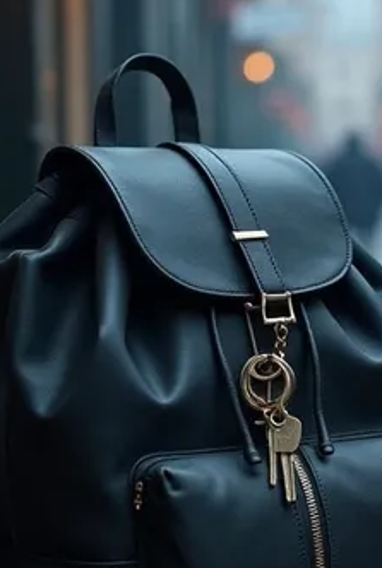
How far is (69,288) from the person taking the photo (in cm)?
206

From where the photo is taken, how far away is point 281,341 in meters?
2.08

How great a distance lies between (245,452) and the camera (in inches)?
79.1

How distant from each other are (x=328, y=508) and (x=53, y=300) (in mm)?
375

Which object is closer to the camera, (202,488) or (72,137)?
(202,488)

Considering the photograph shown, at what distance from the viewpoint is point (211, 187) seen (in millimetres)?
2215

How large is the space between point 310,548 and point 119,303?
336mm

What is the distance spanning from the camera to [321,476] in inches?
80.7

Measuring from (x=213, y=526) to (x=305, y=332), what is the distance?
0.27 meters

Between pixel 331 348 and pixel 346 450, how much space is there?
121 mm

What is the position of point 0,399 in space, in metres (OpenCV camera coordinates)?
(-0.21, 0.13, 2.09)

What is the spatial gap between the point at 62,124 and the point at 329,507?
893 centimetres

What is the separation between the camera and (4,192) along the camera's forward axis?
9.24 m

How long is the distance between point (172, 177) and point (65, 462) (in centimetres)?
40

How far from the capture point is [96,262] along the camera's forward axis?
2.07 meters

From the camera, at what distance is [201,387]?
79.5 inches

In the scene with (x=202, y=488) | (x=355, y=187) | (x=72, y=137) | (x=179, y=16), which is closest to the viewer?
(x=202, y=488)

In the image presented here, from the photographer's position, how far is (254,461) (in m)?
2.00

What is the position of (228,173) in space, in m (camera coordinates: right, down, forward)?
(0.05, -0.13, 2.25)

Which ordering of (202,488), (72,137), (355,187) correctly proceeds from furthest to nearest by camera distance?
(355,187) → (72,137) → (202,488)

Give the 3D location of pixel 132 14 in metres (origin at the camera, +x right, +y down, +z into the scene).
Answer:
(-0.46, -2.12, 14.84)

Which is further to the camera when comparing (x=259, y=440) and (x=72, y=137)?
(x=72, y=137)

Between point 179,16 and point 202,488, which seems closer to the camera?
point 202,488
